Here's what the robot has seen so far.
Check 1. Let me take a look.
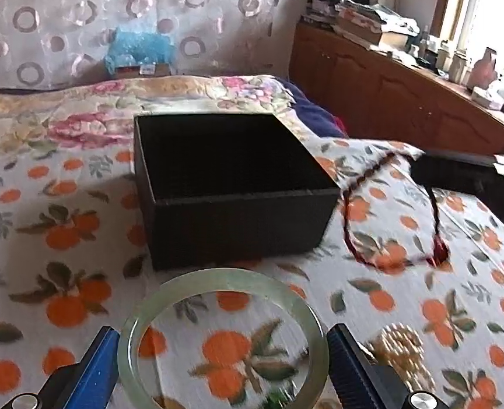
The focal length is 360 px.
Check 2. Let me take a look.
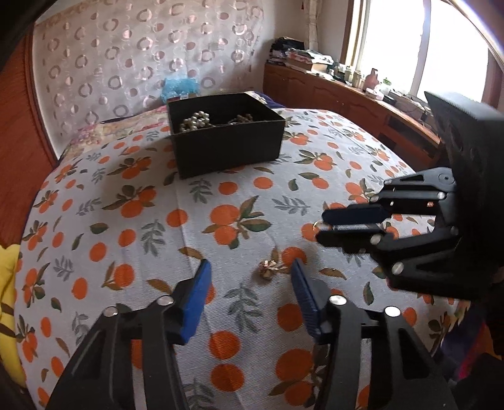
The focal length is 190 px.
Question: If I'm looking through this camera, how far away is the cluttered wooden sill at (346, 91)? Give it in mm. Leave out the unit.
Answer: 1105

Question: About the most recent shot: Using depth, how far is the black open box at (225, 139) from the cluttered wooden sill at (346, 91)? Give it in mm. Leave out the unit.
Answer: 1441

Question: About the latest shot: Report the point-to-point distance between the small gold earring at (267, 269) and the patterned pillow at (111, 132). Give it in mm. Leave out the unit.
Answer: 1278

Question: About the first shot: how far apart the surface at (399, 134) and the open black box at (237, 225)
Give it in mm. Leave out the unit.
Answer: 1539

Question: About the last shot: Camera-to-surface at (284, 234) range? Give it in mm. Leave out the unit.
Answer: 169

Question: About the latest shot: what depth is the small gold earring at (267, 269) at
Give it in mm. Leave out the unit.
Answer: 142

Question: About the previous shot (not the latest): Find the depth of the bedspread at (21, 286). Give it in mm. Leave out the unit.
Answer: 193

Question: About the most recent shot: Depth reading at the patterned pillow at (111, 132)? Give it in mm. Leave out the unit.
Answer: 886

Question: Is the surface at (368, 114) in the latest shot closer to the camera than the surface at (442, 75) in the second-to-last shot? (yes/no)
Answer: yes

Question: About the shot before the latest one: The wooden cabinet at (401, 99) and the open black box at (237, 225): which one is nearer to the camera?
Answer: open black box

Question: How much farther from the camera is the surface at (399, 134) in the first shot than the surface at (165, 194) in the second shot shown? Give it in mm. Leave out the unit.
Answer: 1364

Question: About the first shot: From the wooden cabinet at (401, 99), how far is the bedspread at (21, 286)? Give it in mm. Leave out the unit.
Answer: 1654

